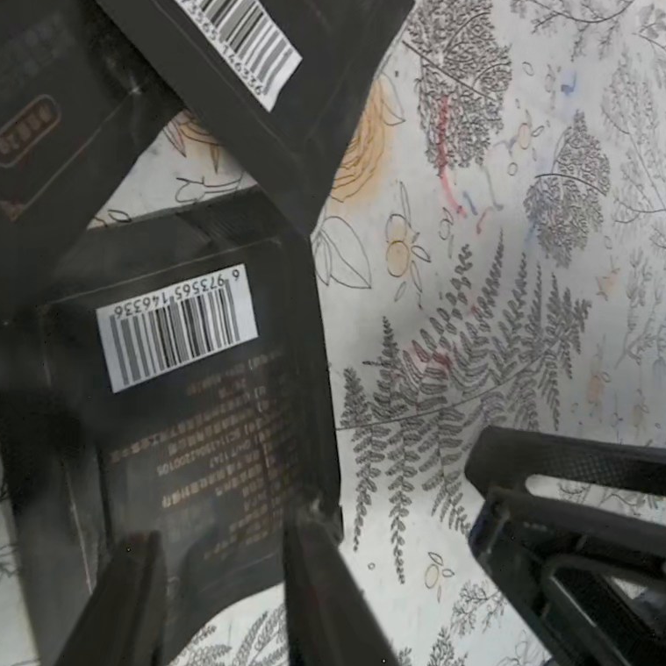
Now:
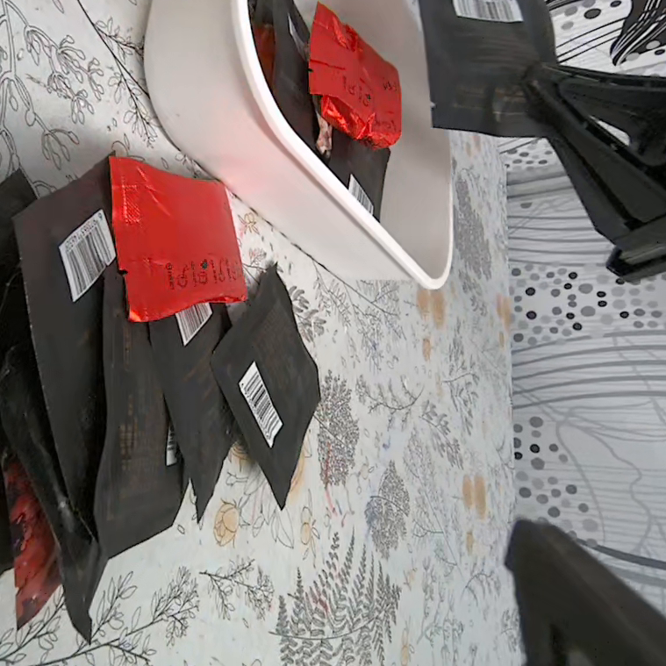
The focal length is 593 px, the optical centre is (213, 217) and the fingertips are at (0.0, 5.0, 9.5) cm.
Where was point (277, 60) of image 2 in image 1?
out of view
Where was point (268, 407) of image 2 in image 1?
[256, 22]
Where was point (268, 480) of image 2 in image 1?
[259, 180]
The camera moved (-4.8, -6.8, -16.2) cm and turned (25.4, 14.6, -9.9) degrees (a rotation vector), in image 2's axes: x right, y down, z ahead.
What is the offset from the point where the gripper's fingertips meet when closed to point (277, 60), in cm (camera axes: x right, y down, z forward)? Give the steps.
Match in image 1: out of view, so can't triangulate
Estimated depth ≈ 30.1 cm
Right of the camera ≈ 3.3 cm
Down from the camera ≈ -7.5 cm
Offset = (right, down, depth) - fingertips = (3.3, -7.5, 30.1) - (0.0, 5.0, 9.5) = (3.3, -12.5, 20.6) cm
Is that point where the fingertips would close? no
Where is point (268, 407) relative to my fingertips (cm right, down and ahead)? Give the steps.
Match in image 1: (256, 22)
Lens distortion: small
Corrected for the turn = (256, 22) rotated by (-25.4, -14.6, 9.9) degrees = (113, 288)
Parallax in x = 113 - 268 = -155 px
Pixels from centre = 113 - 213 = -100 px
Depth = (focal length × move right - pixels from centre × move ahead) / parallax = (593 × (-4.8) - (-100) × (-16.2)) / (-155) = (-2846.4 - 1620) / (-155) = -4466.4 / (-155) = 28.8 cm
Right of the camera ≈ 2.7 cm
Down from the camera ≈ 8.6 cm
Offset = (right, down, depth) - fingertips = (2.7, 8.6, 28.8) - (0.0, 5.0, 9.5) = (2.7, 3.6, 19.3) cm
Is that point where the fingertips would close? no
